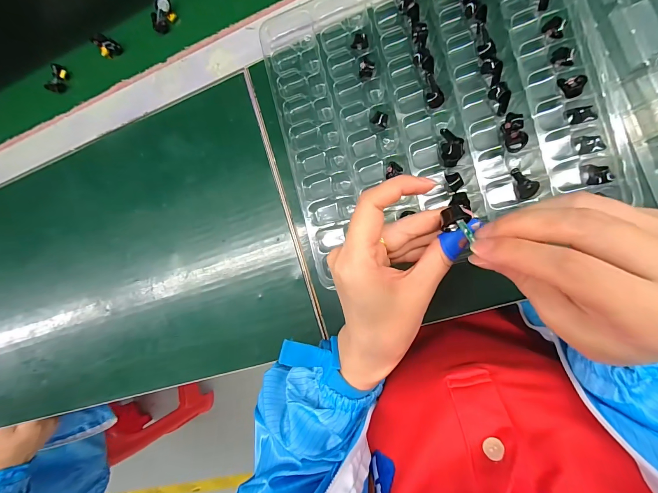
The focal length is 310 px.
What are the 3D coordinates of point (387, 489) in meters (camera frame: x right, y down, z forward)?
(0.035, 0.144, 0.182)

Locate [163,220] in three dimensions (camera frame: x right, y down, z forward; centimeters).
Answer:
(-18.2, -2.9, 33.6)

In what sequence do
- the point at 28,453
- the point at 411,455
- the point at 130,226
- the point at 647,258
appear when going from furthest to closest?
the point at 28,453 > the point at 130,226 > the point at 411,455 > the point at 647,258

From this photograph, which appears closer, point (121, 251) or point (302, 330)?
point (302, 330)

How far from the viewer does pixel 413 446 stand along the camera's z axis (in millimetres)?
191

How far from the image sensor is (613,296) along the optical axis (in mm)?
122

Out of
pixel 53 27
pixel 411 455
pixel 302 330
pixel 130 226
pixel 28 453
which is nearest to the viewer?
pixel 411 455

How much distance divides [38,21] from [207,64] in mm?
690

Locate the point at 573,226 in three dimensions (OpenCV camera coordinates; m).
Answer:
(0.106, -0.008, 0.133)

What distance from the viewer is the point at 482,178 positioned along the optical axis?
0.246 metres

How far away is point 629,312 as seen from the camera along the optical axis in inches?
4.76

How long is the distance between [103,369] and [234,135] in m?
0.306

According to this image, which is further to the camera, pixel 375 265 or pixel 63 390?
pixel 63 390

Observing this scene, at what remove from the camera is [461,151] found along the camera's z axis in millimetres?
250

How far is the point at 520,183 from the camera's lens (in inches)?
9.86

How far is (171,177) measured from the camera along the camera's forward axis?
33.9 centimetres

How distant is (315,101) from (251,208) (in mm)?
122

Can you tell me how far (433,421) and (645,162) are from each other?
0.868ft

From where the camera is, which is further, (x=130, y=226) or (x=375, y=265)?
(x=130, y=226)

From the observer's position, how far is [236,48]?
1.044 ft

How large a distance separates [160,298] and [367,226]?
0.283m

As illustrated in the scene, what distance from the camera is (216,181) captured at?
0.329m

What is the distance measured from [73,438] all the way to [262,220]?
0.725 meters
